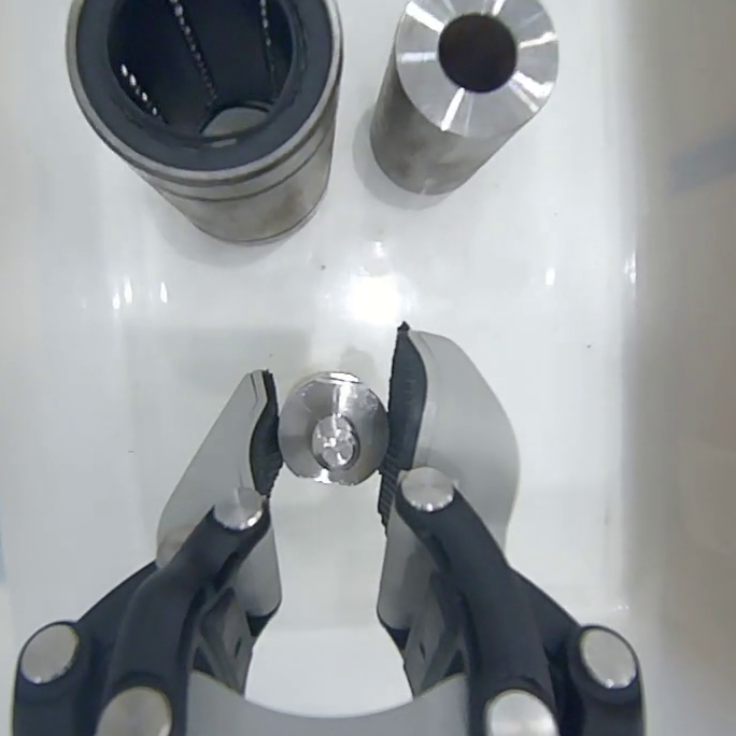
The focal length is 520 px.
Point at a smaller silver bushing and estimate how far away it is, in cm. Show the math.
Location: (477, 53)
Edges: (389, 63), (542, 106)
Size in the image = √((542 - 389)² + (106 - 63)²) = 159 px
Physical size ≈ 3.6 cm
Depth = focal length · physical size / size in the image = 520 · 3.6 / 159 = 11.8 cm
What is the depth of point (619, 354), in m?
0.17
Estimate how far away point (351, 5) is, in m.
0.16
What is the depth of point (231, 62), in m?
0.13
